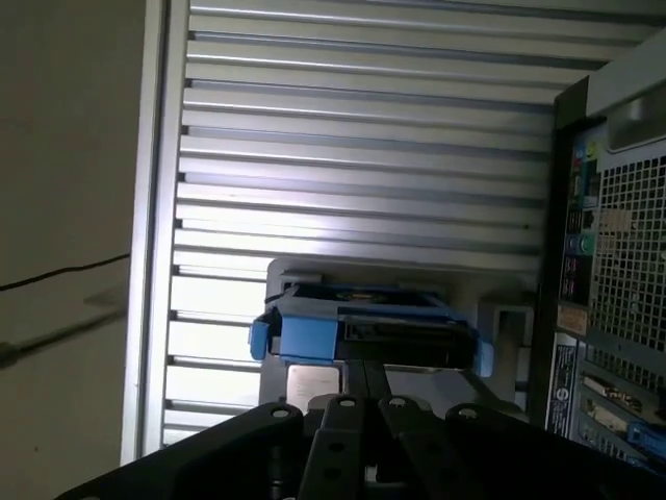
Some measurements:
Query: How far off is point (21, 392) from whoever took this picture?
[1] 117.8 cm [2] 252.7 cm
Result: [1] 117.8 cm
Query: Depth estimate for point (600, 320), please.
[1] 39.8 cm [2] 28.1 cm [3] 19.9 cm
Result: [2] 28.1 cm
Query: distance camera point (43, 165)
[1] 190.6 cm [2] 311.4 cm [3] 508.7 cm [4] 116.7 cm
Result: [4] 116.7 cm
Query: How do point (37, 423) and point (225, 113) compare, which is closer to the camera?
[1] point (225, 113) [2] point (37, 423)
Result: [1] point (225, 113)
